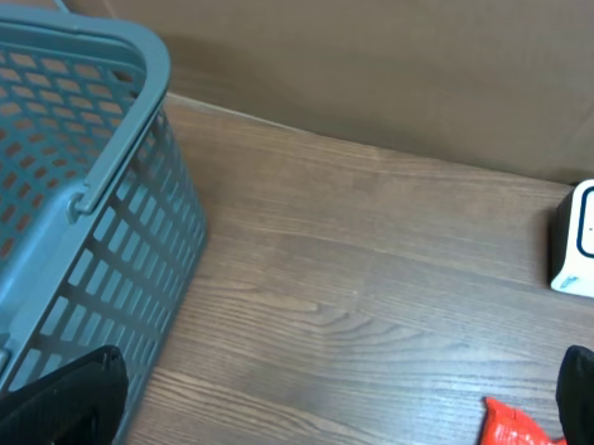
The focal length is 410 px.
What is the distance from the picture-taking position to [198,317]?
20.80 inches

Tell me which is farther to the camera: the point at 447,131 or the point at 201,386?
the point at 447,131

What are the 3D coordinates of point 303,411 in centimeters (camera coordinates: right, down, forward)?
(0.8, 21.5, 46.4)

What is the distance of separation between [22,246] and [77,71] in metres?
0.288

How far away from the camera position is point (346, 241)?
0.552 meters

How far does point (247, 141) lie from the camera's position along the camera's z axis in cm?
64.6

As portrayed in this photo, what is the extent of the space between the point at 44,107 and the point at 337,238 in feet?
1.256

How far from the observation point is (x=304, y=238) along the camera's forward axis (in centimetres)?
56.1

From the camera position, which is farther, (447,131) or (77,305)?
(447,131)

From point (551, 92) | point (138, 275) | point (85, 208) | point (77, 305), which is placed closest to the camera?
point (85, 208)

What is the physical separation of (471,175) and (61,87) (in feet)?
1.706

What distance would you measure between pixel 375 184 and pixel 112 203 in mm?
365

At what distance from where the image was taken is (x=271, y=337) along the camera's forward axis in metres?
0.506

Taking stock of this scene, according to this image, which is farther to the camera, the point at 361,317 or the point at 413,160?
the point at 413,160

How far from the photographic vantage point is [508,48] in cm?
41.5

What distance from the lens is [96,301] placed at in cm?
34.3

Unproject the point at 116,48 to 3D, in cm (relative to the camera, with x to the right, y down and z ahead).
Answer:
(-15.1, -14.7, 36.1)

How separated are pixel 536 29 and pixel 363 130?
27.5cm

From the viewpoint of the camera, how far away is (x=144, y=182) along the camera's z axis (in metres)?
0.369

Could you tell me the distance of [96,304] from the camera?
344 millimetres

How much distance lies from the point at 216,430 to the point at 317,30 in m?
0.480

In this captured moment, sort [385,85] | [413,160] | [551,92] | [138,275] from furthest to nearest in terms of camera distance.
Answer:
[413,160] → [385,85] → [551,92] → [138,275]

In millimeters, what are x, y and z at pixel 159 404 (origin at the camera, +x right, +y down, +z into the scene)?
(-157, 210, 487)
